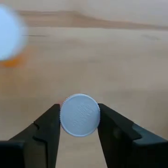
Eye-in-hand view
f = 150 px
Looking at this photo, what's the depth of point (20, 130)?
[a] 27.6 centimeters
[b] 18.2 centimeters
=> b
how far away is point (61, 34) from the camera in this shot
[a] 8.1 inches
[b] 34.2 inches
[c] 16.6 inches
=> a
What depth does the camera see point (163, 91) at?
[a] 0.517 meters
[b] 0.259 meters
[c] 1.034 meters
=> b
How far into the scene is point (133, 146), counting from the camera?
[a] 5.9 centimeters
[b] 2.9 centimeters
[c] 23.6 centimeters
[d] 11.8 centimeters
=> a
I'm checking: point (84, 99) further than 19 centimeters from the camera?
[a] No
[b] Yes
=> a
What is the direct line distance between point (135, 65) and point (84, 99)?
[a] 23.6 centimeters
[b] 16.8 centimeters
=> b
